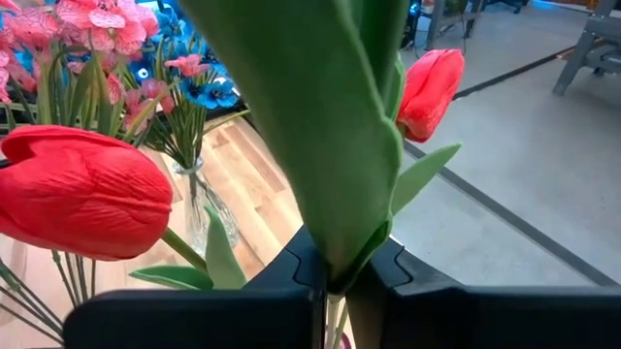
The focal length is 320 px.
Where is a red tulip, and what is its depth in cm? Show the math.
Pixel: (87, 192)
Opposite edges: (70, 251), (94, 133)
Span in pixels = sqrt((94 - 70)**2 + (251 - 133)**2) = 120 px
Actual span ~ 3.3 cm
Depth = focal length * actual span / span in pixels = 320 * 3.3 / 120 = 8.8 cm
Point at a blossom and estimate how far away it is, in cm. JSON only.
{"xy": [188, 63], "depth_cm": 23.1}
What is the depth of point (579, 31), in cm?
314.8
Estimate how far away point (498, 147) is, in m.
1.89
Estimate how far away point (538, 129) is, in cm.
201.0
